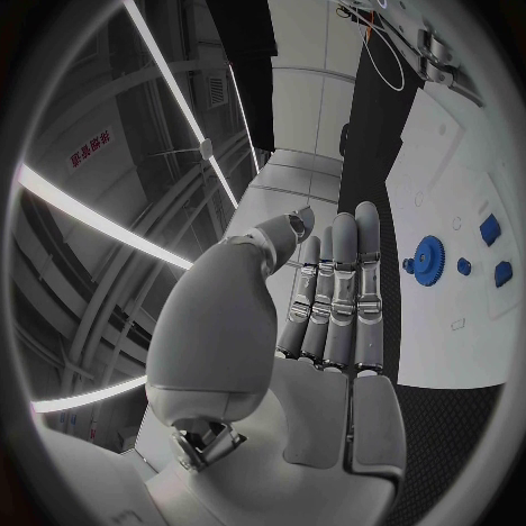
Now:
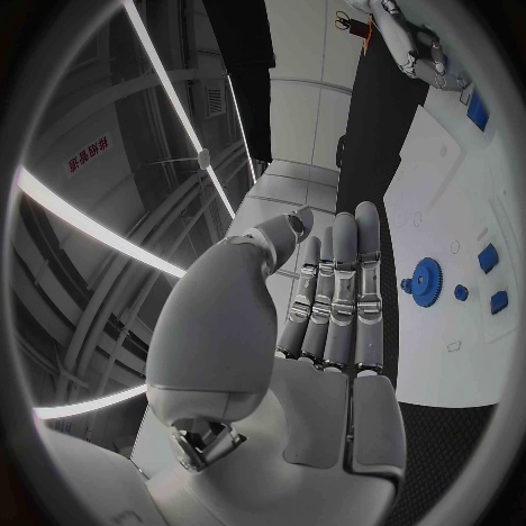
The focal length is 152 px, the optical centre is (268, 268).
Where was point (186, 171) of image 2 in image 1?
[188, 162]
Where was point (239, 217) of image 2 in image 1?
[243, 206]
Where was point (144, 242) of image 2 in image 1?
[147, 233]
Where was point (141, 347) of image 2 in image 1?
[145, 338]
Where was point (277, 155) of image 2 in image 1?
[280, 145]
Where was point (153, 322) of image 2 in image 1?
[156, 313]
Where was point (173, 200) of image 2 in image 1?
[176, 191]
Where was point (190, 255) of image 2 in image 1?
[193, 246]
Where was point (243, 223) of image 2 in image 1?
[246, 212]
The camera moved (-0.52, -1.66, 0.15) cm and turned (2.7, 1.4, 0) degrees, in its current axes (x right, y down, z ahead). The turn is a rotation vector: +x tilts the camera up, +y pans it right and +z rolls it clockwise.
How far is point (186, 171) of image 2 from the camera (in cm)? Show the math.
Same point in image 1: (188, 162)
Lens distortion: too large to triangulate
Depth by eye ≈ 223.8 cm
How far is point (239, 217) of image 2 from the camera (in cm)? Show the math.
Same point in image 1: (243, 206)
Lens distortion: too large to triangulate
Depth by eye ≈ 186.7 cm
